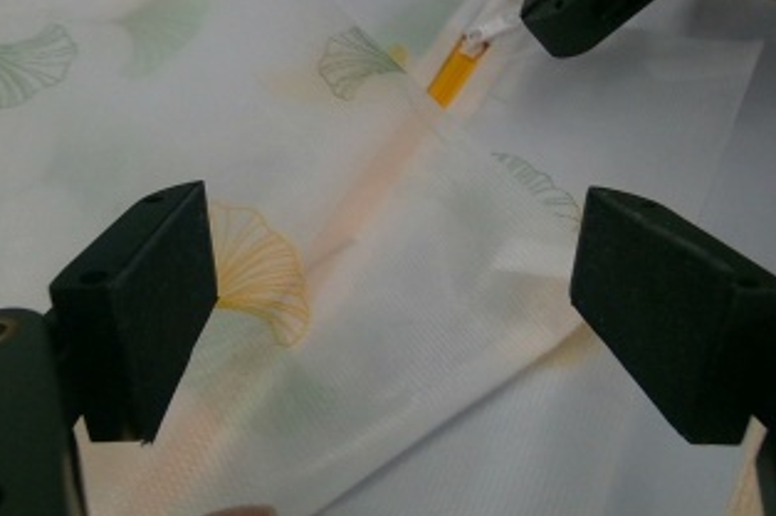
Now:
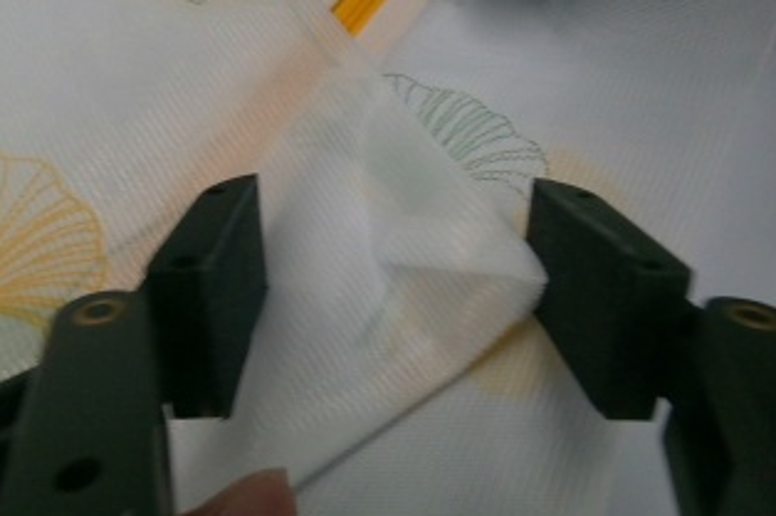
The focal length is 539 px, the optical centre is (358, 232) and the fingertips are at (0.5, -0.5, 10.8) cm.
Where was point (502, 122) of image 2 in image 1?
[545, 178]
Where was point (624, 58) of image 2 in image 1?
[627, 136]
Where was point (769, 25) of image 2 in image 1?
[730, 110]
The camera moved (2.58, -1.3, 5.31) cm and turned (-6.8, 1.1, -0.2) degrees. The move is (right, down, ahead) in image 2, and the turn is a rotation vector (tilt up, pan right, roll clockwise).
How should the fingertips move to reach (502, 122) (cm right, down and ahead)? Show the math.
Same point in image 1: (545, 178)
Lens distortion: small
Corrected for the turn = (545, 178) rotated by (6.8, -1.1, 0.2) degrees = (537, 114)
Parallax in x = 537 - 502 = 35 px
Pixels from centre = 537 - 358 = 179 px
Depth = (focal length * move right - pixels from centre * move ahead) / parallax = (539 * 2.58 - 179 * 5.31) / 35 = (1390.62 - 950.49) / 35 = 440.13 / 35 = 12.6 cm
Right of the camera = (x - centre x) * depth / focal length = (502 - 358) * 12.6 / 539 = 3.4 cm
Down from the camera = (y - centre y) * depth / focal length = (122 - 232) * 12.6 / 539 = -2.6 cm
Offset = (right, down, depth) - fingertips = (3.4, -2.6, 12.6) - (0.5, -0.5, 10.8) = (2.9, -2.1, 1.8) cm
If I closed now, would that point be between the fingertips? no
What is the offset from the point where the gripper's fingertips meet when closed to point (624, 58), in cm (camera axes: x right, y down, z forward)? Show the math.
Same point in image 1: (627, 136)
Lens distortion: small, but there's too little parallax to triangulate reliably
Estimated depth ≈ 13.2 cm
Right of the camera = (x - centre x) * depth / focal length = (624 - 358) * 13.2 / 539 = 6.5 cm
Down from the camera = (y - centre y) * depth / focal length = (58 - 232) * 13.2 / 539 = -4.3 cm
Offset = (right, down, depth) - fingertips = (6.5, -4.3, 13.2) - (0.5, -0.5, 10.8) = (6.0, -3.8, 2.4) cm
If I closed now, would that point be between the fingertips? no
